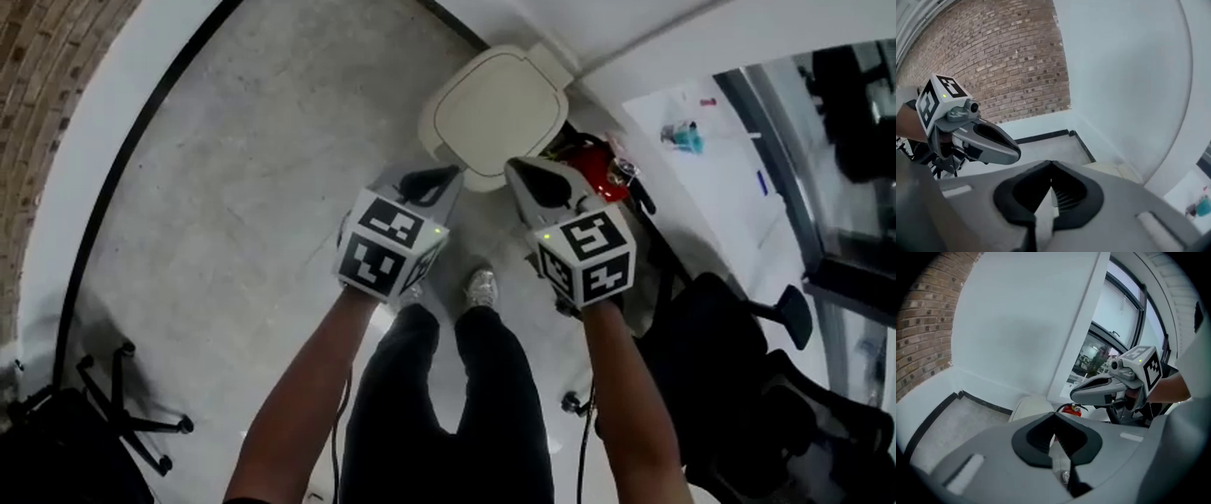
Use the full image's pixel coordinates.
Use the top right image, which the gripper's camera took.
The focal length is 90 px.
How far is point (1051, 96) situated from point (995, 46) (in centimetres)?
91.1

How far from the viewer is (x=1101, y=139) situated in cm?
60.8

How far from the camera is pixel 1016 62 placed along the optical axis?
0.811 metres

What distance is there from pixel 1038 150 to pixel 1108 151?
32.03 inches

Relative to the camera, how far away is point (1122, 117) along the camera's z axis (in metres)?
0.372

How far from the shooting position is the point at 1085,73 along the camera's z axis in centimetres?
59.9

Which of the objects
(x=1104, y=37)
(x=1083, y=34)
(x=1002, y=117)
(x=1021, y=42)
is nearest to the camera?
(x=1104, y=37)

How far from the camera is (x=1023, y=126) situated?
45.73 inches

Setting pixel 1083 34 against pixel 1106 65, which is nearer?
pixel 1106 65

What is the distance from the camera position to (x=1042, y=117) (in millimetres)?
1151

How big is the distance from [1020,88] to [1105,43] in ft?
3.048

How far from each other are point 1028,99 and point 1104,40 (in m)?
0.936

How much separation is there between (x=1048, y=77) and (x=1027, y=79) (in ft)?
0.826

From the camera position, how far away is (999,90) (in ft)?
3.021

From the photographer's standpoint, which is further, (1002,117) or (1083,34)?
(1002,117)

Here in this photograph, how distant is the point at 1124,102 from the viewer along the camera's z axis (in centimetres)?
33.9

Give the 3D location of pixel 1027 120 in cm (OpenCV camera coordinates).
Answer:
(-34.6, -7.4, 113.9)

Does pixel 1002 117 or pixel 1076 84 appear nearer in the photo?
pixel 1076 84

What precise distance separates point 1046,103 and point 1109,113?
777mm

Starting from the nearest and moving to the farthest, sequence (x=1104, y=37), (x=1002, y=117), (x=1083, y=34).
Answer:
1. (x=1104, y=37)
2. (x=1083, y=34)
3. (x=1002, y=117)

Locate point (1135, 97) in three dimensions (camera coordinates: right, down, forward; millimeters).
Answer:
(326, -102, 270)

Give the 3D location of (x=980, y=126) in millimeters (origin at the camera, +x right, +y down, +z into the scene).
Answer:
(-135, 3, 139)

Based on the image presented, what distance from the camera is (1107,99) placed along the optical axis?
1.495ft
